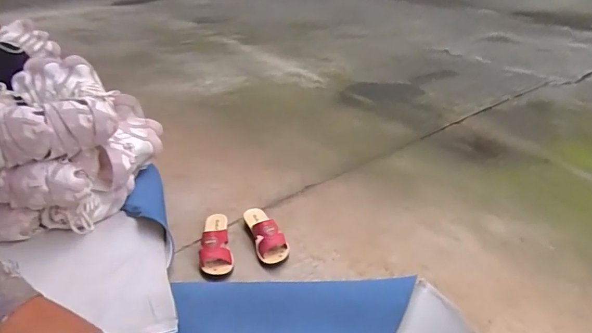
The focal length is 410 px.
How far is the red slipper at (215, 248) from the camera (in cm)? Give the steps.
Edge pixels: (212, 214), (217, 276)
Physical size across the line of sight ≈ 17.1 cm
Size in the image = √((217 − 212)² + (276 − 214)²) = 62 px
Depth = focal length × physical size / size in the image = 410 × 17.1 / 62 = 113.1 cm
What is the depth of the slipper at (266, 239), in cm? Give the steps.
Edge pixels: (257, 208), (277, 263)
Physical size across the line of sight ≈ 16.7 cm
Size in the image = √((277 − 257)² + (263 − 208)²) = 59 px
Depth = focal length × physical size / size in the image = 410 × 16.7 / 59 = 116.1 cm
